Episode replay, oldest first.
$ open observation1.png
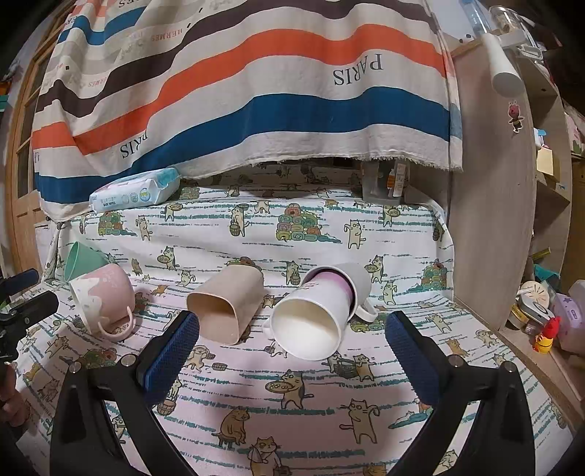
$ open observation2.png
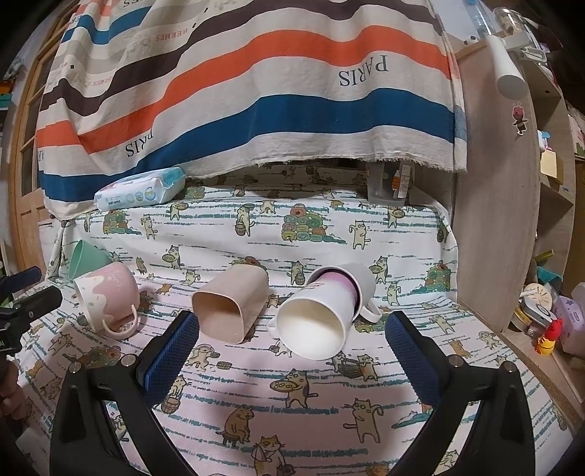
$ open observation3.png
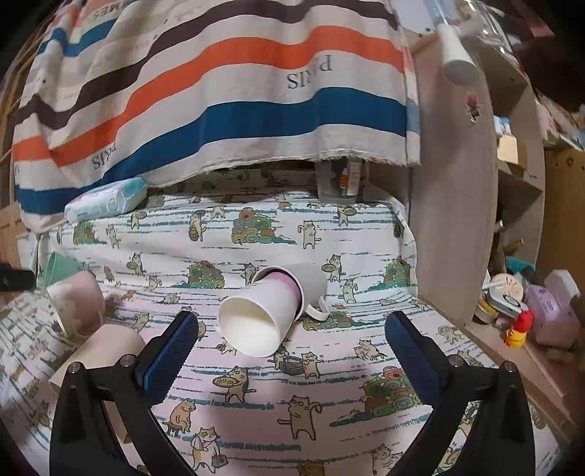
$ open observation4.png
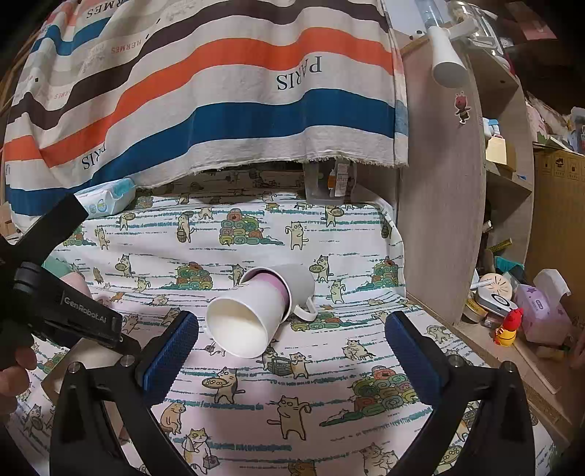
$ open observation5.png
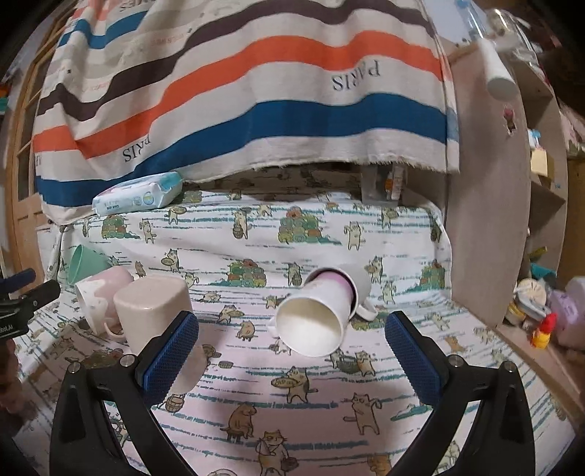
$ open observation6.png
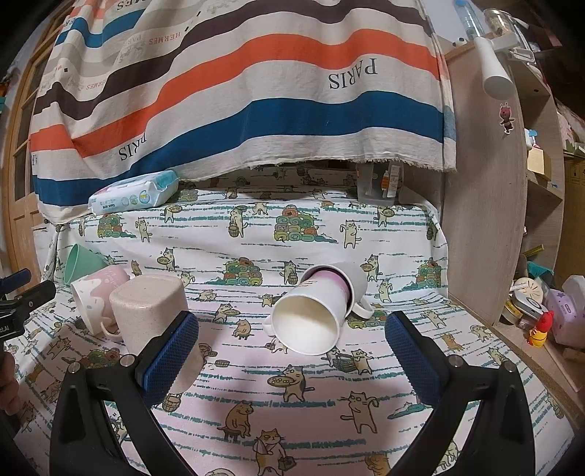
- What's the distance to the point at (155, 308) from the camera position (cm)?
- 14.7 cm
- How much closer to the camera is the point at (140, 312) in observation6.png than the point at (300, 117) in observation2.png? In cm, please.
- 17.0 cm
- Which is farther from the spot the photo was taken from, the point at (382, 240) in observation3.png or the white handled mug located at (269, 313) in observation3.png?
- the point at (382, 240) in observation3.png
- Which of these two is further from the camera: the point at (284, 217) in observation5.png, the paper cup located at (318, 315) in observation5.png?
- the point at (284, 217) in observation5.png
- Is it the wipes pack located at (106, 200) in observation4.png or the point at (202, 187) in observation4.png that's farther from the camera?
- the point at (202, 187) in observation4.png
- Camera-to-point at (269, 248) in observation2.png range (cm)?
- 38.3 cm
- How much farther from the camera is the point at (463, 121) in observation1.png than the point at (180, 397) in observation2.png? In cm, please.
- 11.5 cm
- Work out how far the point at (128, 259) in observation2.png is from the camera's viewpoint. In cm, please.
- 38.7 cm
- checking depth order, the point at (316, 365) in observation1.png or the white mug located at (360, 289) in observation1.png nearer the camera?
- the point at (316, 365) in observation1.png
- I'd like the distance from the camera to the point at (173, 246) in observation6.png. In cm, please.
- 38.4 cm
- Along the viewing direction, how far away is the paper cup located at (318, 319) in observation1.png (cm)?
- 26.4 cm
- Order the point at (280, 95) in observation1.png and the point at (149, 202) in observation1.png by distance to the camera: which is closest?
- the point at (280, 95) in observation1.png
